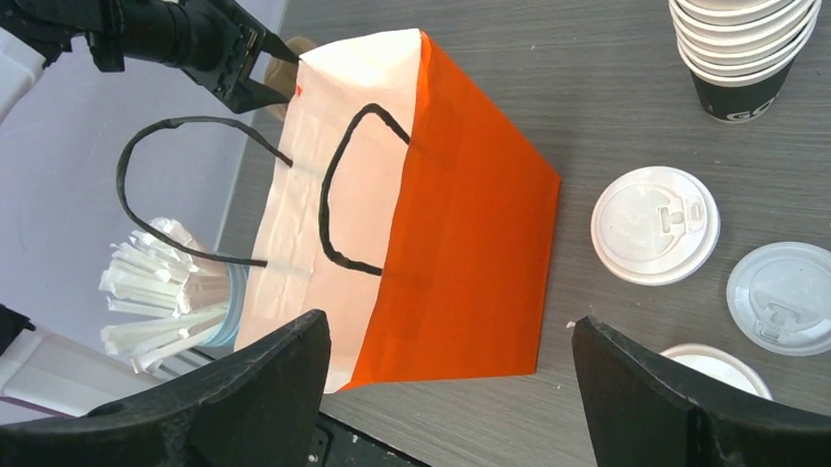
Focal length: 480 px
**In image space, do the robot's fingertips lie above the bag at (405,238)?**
no

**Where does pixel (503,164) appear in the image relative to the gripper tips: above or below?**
above

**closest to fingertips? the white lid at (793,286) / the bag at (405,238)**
the bag

